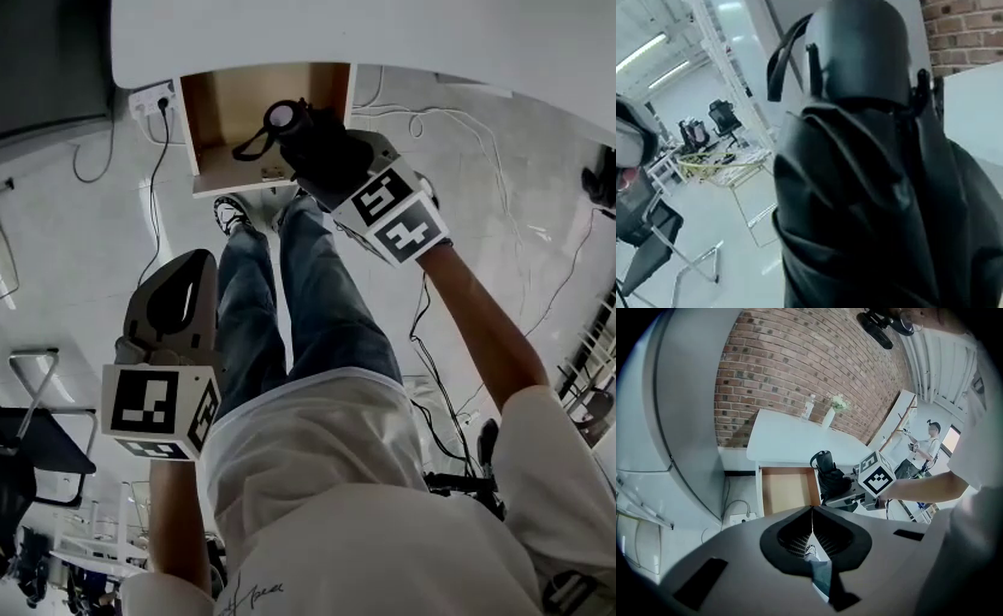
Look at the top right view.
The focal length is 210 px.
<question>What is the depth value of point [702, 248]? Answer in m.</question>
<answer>1.74 m, roughly.</answer>
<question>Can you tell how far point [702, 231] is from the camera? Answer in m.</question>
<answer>I'd estimate 2.00 m.</answer>
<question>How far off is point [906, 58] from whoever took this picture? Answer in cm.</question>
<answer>Approximately 8 cm.</answer>
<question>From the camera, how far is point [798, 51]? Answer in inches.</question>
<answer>Approximately 21 in.</answer>
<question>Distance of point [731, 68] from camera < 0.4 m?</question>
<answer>no</answer>
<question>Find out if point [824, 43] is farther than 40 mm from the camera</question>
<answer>yes</answer>
